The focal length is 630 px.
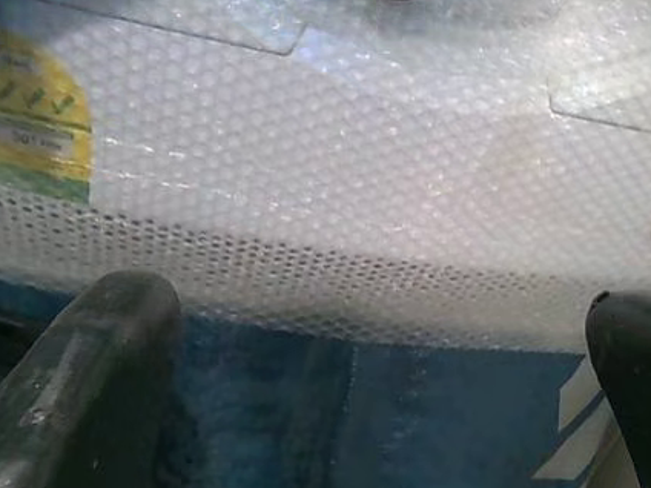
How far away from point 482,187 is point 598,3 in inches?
4.49

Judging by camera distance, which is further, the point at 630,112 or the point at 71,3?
the point at 630,112

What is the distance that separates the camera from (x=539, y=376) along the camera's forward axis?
465 mm

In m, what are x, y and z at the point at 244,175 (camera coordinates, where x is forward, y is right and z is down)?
(0.337, -0.043, -0.037)

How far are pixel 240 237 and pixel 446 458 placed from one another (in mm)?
257

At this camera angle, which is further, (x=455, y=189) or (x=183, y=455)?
(x=183, y=455)

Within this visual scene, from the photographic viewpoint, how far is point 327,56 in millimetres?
308

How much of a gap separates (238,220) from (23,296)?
145 mm

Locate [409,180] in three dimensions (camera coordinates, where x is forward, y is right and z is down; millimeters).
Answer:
(350, 47, -36)

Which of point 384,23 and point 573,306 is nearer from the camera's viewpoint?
point 384,23

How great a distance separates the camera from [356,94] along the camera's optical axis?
1.048ft

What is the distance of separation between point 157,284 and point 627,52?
1.084ft

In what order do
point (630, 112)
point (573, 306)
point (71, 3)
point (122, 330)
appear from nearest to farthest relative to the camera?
point (122, 330)
point (71, 3)
point (630, 112)
point (573, 306)

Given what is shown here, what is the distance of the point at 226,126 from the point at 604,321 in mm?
256

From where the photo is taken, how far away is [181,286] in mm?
377

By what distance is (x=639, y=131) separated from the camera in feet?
1.197

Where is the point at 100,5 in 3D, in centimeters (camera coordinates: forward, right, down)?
(28.6, -10.3, -11.0)

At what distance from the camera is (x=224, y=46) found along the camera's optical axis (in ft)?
0.985

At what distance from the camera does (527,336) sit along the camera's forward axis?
17.53 inches

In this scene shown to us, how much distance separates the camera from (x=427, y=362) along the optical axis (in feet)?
1.455

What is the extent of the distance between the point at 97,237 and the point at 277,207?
0.339ft

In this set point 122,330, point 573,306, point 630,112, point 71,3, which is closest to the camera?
point 122,330

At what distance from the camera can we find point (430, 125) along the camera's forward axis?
13.16 inches
